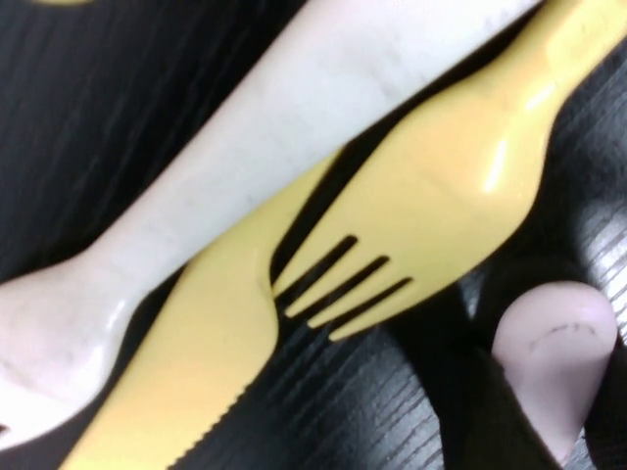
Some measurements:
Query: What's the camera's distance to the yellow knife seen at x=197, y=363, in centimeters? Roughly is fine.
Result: about 8 cm
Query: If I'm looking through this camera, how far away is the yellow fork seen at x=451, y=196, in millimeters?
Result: about 72 mm
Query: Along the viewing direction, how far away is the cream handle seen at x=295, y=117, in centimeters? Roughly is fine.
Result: about 6 cm
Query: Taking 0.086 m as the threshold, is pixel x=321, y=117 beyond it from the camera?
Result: no
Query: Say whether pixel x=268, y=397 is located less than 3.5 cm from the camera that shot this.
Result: no
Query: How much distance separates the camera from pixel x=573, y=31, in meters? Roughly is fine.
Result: about 0.06 m
